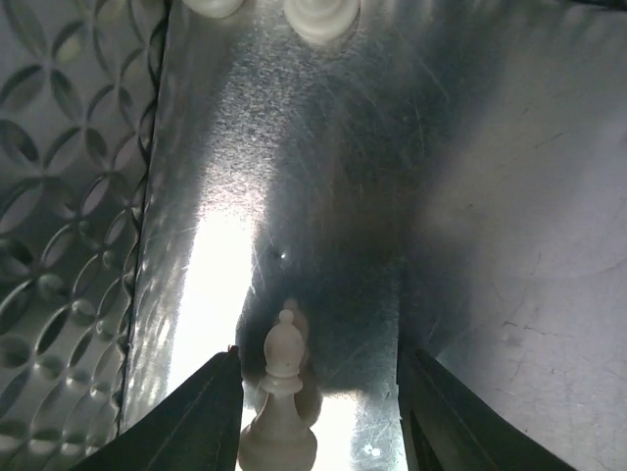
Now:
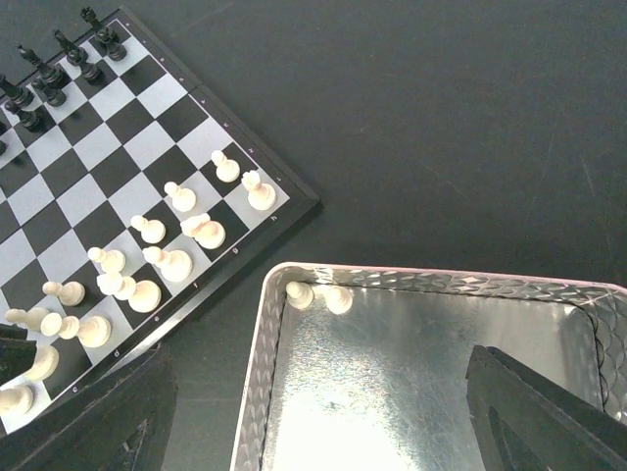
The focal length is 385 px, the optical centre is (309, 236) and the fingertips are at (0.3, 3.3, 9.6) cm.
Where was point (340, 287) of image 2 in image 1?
out of view
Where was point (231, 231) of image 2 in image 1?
out of view
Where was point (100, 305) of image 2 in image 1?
out of view
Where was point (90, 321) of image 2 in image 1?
out of view
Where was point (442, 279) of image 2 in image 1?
out of view
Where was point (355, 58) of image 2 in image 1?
out of view
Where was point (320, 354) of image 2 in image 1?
[258, 147]
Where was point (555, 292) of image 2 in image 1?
out of view
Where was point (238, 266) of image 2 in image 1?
out of view
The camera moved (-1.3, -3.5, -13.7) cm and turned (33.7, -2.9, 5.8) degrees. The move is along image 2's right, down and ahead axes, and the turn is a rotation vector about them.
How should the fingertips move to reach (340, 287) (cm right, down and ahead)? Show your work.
Same point in image 1: out of view, so can't triangulate
Estimated depth ≈ 23.0 cm
Right of the camera = (x - centre x) · depth / focal length = (340 - 309) · 23.0 / 385 = 1.9 cm
Down from the camera = (y - centre y) · depth / focal length = (287 - 236) · 23.0 / 385 = 3.0 cm
From the fingertips = (right, down, depth) - fingertips = (1.9, 3.0, 23.0) - (0.3, 3.3, 9.6) = (1.6, -0.3, 13.4) cm
Is that point where the fingertips would close? no
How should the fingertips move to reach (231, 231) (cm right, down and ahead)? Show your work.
Same point in image 1: out of view, so can't triangulate
Estimated depth ≈ 24.5 cm
Right of the camera = (x - centre x) · depth / focal length = (231 - 309) · 24.5 / 385 = -5.0 cm
Down from the camera = (y - centre y) · depth / focal length = (231 - 236) · 24.5 / 385 = -0.3 cm
From the fingertips = (right, down, depth) - fingertips = (-5.0, -0.3, 24.5) - (0.3, 3.3, 9.6) = (-5.3, -3.6, 14.9) cm
Is that point where the fingertips would close? no
